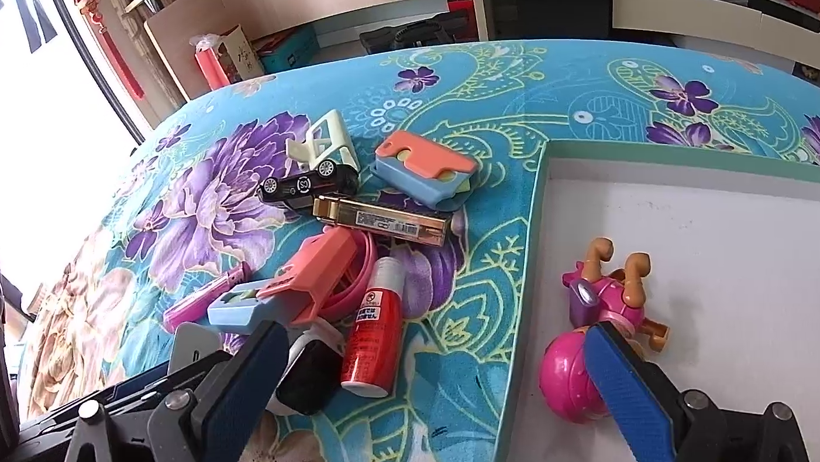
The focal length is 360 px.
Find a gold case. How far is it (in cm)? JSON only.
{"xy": [383, 221], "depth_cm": 20.4}
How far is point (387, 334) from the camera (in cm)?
16.3
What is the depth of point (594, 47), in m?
0.31
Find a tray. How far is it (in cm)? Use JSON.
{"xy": [699, 166], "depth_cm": 18.1}
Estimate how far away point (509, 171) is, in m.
0.24
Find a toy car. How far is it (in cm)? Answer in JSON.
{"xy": [310, 186], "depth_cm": 22.9}
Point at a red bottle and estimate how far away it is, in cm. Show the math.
Pixel: (371, 335)
Opposite edges: (353, 322), (403, 330)
Size in pixels = √((403 − 353)² + (330 − 322)²) = 51 px
Real size ≈ 2.5 cm
Depth = focal length × real size ÷ size in pixels = 360 × 2.5 ÷ 51 = 17.6 cm
